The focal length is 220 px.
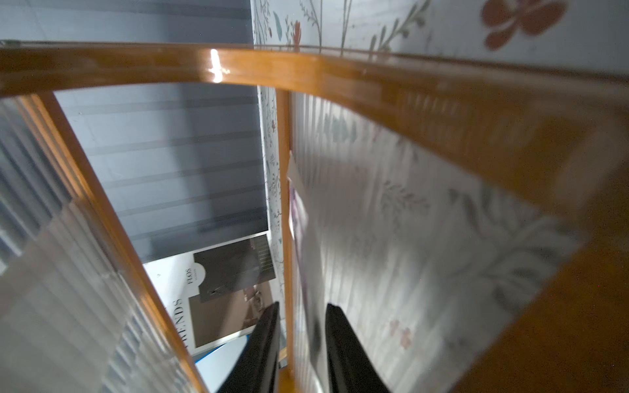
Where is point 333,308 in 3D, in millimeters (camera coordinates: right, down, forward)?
(12, 45, 92)

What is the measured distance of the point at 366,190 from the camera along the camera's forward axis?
0.391ft

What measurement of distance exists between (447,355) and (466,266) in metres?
0.040

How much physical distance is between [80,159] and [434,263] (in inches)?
7.87

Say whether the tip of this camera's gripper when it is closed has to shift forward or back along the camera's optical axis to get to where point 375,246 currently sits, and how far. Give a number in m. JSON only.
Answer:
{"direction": "forward", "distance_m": 0.026}

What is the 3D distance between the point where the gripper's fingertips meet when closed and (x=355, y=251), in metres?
0.059

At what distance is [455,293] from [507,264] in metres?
0.024

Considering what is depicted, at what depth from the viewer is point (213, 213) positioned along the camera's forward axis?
0.474 metres

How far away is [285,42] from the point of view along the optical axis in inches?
7.92

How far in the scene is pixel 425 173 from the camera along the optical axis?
0.272 ft

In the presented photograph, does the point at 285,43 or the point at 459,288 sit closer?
the point at 459,288

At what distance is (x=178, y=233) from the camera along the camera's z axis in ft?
1.529

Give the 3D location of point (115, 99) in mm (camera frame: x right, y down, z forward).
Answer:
(-275, -127, 319)

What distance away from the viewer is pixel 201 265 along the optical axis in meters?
0.428

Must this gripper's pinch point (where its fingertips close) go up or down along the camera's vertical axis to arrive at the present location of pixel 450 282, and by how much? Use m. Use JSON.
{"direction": "up", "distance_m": 0.020}

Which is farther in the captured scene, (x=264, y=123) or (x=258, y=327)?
(x=264, y=123)

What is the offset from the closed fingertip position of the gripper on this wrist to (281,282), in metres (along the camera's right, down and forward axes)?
(-0.051, 0.120, 0.355)

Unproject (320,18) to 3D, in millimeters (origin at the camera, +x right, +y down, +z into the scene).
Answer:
(10, -103, 139)

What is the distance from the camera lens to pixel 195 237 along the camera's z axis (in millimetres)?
487

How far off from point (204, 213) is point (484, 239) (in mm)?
480

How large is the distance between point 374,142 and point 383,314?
9.0cm

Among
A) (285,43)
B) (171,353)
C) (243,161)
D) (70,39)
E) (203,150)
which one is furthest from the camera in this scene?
(243,161)

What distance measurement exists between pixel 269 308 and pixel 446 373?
0.252 feet

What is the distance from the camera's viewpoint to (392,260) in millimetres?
110

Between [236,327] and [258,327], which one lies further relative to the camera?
[236,327]

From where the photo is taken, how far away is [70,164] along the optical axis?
130 mm

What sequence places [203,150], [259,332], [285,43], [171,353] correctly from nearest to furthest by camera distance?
[259,332] → [285,43] → [171,353] → [203,150]
